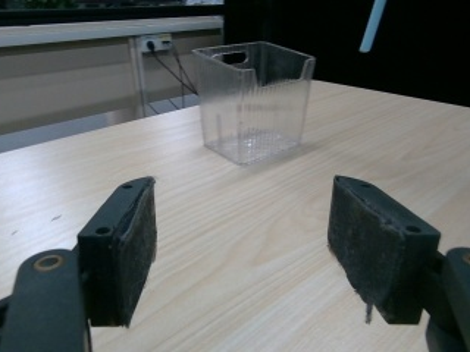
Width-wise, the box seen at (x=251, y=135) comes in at 123mm.
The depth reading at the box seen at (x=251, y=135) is 342mm.
